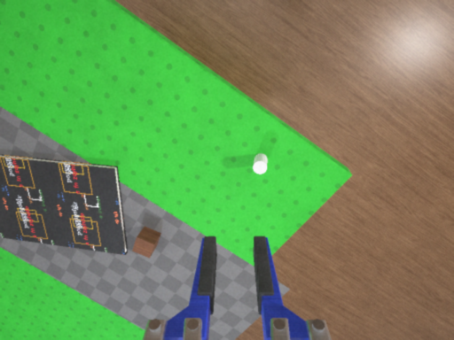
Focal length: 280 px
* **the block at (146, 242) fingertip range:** 322 millimetres
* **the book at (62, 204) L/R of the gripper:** left
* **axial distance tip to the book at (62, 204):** 262 millimetres
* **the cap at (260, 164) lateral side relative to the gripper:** right
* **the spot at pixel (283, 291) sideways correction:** right: 88 millimetres
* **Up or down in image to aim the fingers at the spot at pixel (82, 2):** up
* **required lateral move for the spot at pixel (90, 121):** left
